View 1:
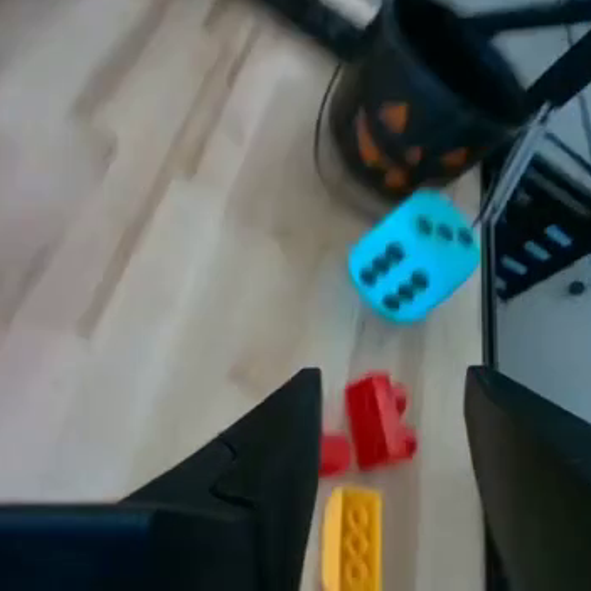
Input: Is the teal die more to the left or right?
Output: right
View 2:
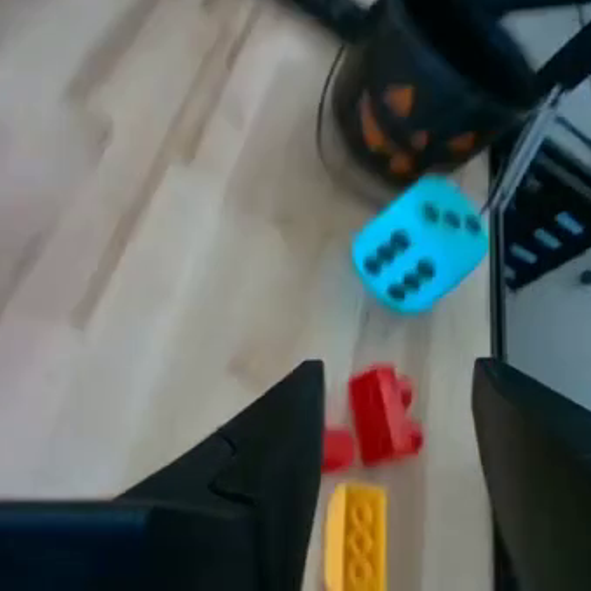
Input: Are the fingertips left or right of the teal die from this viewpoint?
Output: left
